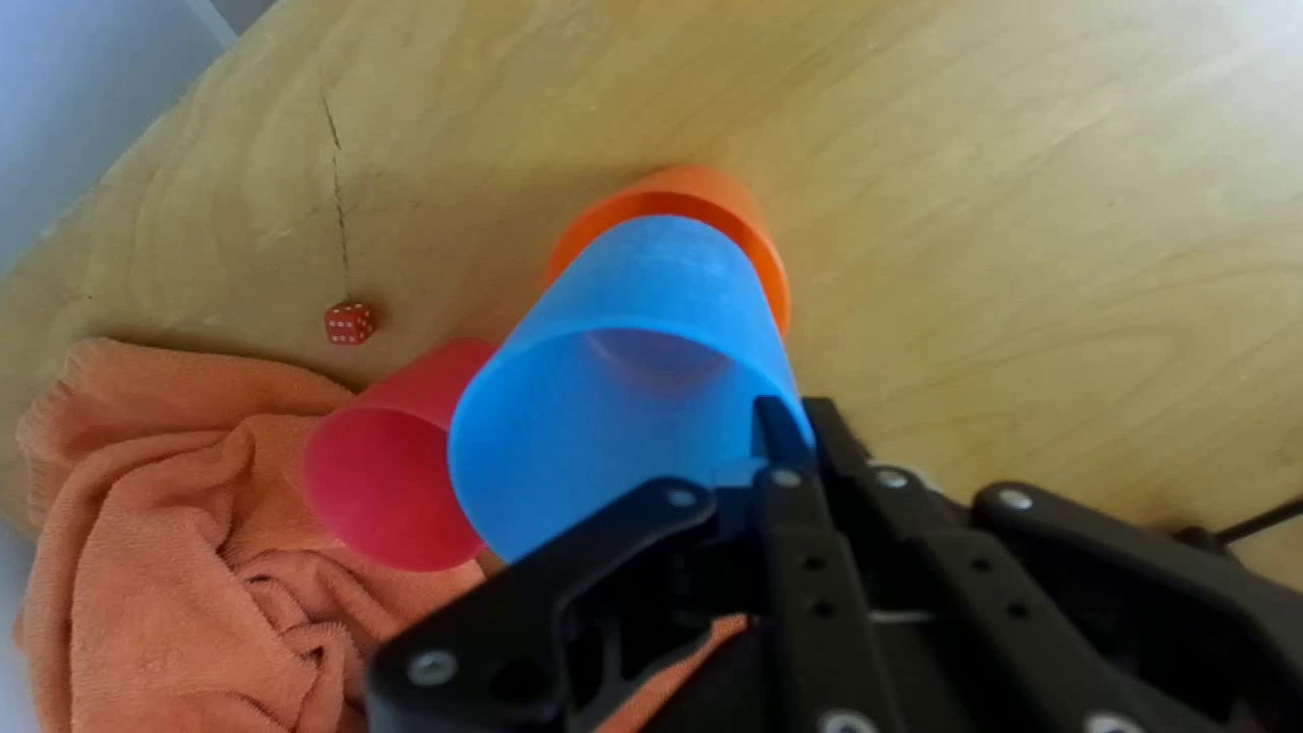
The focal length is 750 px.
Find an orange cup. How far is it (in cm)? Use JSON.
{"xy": [689, 191], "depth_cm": 22.8}
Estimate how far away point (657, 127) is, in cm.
28.9
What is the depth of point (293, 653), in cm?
34.8
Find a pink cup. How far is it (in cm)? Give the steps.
Location: (378, 487)
Opposite edges: (389, 564), (399, 370)
Size in the image = √((399 − 389)² + (564 − 370)²) = 194 px
Real size ≈ 7.7 cm
Depth = focal length × real size / size in the image = 750 × 7.7 / 194 = 29.8 cm
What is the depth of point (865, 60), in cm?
26.8
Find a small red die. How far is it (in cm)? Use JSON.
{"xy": [350, 322], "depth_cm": 33.1}
